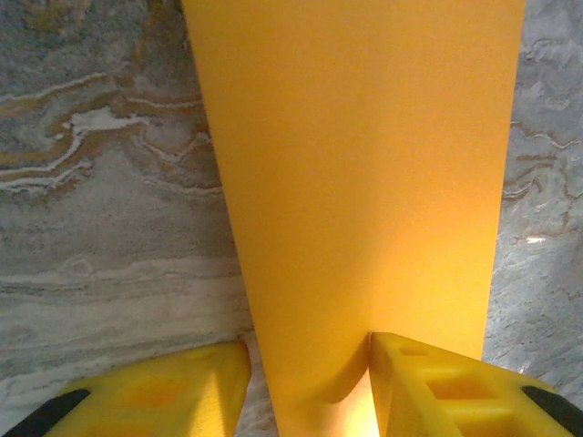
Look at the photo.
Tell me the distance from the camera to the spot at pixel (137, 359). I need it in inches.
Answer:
Around 3.1 inches.
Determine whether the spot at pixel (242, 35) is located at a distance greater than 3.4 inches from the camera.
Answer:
No
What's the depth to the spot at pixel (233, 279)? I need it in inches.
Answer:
Its depth is about 3.2 inches.
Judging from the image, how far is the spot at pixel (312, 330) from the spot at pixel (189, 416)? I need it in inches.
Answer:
It's about 1.5 inches.
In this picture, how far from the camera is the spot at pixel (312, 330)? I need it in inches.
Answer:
Roughly 3.5 inches.
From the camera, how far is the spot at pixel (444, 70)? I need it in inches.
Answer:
Roughly 3.4 inches from the viewpoint.
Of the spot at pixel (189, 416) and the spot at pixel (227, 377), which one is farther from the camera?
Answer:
Farther: the spot at pixel (227, 377)
